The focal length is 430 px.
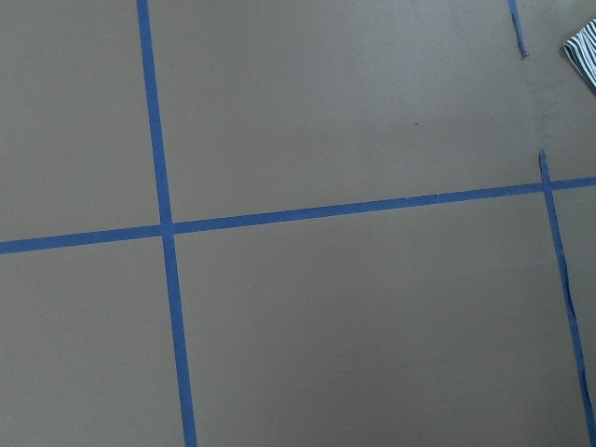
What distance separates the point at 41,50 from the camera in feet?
1.251

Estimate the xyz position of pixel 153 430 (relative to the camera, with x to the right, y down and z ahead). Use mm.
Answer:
(-123, 174, 367)

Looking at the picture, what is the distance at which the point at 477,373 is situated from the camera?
434mm

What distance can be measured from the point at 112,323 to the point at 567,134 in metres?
0.513

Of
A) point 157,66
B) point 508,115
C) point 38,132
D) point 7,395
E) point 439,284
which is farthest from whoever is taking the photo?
point 508,115

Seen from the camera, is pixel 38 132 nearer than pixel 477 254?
Yes

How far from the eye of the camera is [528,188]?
470 mm

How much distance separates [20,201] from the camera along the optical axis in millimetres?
365

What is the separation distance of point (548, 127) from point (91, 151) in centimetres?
47.5

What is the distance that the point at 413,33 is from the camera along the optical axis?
0.461 m

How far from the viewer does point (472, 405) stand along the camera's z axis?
0.429 m

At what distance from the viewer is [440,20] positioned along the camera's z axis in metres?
0.470

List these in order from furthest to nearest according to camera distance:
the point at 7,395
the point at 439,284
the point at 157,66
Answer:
1. the point at 439,284
2. the point at 157,66
3. the point at 7,395

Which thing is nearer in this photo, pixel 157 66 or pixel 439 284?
pixel 157 66

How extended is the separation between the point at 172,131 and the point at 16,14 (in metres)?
0.169

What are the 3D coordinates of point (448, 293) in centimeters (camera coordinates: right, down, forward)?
(15.1, 6.8, 43.7)

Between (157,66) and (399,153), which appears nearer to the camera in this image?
(157,66)

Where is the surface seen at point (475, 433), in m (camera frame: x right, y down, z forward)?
(0.175, 0.205, 0.427)

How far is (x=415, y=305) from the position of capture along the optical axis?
428 mm

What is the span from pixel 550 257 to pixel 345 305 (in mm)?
238

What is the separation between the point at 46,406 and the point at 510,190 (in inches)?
19.13

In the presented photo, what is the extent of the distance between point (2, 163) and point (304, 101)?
0.273m

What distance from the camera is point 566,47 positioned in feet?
1.639
